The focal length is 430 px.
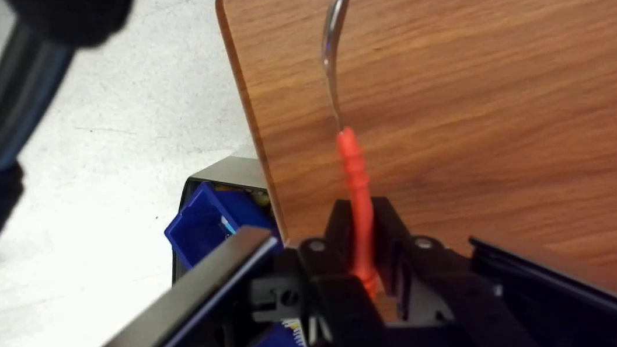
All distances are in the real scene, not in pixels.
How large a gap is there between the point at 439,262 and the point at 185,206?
0.662 metres

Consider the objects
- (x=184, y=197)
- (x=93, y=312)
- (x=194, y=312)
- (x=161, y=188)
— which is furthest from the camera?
(x=93, y=312)

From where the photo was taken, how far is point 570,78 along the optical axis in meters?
0.212

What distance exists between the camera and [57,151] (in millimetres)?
1043

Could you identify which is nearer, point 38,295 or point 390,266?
point 390,266

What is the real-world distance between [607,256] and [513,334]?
179mm

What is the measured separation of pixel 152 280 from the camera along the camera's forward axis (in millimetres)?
1078

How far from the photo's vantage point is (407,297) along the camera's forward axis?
0.128 m

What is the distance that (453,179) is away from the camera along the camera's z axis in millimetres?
226

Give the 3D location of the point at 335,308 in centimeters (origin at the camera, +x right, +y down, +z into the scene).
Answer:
(0.6, 3.0, 9.4)

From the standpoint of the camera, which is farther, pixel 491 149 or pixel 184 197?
pixel 184 197

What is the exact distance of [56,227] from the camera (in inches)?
42.55

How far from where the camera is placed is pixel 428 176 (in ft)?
0.744

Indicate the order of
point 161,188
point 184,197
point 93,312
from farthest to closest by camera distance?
1. point 93,312
2. point 161,188
3. point 184,197

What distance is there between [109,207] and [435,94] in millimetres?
1018

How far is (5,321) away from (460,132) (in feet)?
4.528

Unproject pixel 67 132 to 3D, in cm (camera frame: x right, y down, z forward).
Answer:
(-59.5, -10.2, 103.2)

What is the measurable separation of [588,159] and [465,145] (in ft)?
0.190

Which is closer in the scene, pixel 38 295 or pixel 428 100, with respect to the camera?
pixel 428 100

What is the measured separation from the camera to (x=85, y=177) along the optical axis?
1049mm

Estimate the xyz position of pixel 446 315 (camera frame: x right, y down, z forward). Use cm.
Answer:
(3.1, 3.2, 9.8)

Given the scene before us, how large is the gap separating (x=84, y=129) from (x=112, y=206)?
0.200 meters

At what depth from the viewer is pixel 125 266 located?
1.080m
